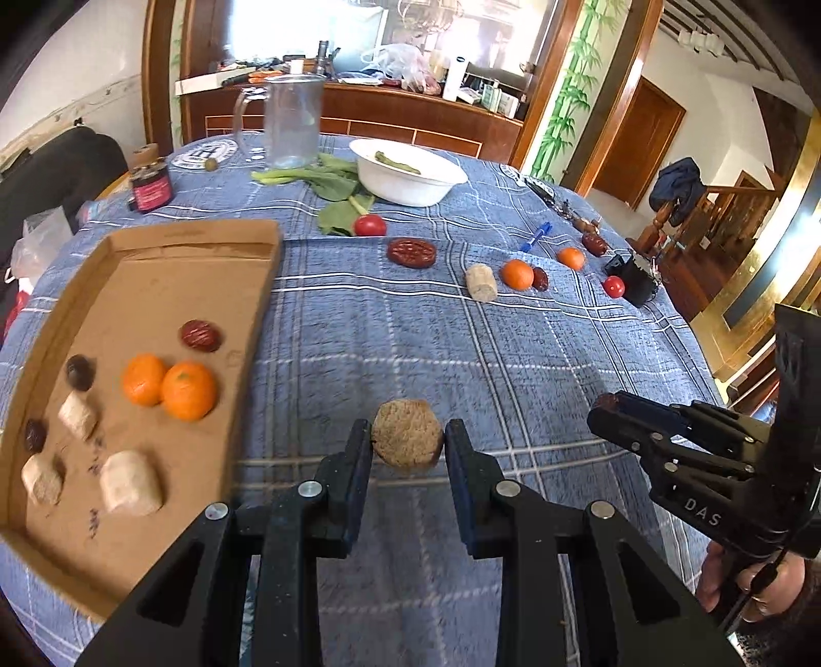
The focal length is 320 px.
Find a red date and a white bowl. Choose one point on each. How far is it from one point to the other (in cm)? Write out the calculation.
Red date: pixel (414, 253), depth ≈ 27.6 cm
White bowl: pixel (391, 183), depth ≈ 32.1 cm
Difference across the image ≈ 10.2 cm
Depth difference = 32.1 - 27.6 = 4.5 cm
Total distance = sqrt(difference across the image^2 + depth difference^2) = sqrt(10.2^2 + 4.5^2) = 11.1 cm
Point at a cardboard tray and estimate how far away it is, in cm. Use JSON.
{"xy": [147, 281], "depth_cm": 21.2}
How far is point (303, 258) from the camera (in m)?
0.268
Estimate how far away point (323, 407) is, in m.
0.187
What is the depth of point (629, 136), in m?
2.847
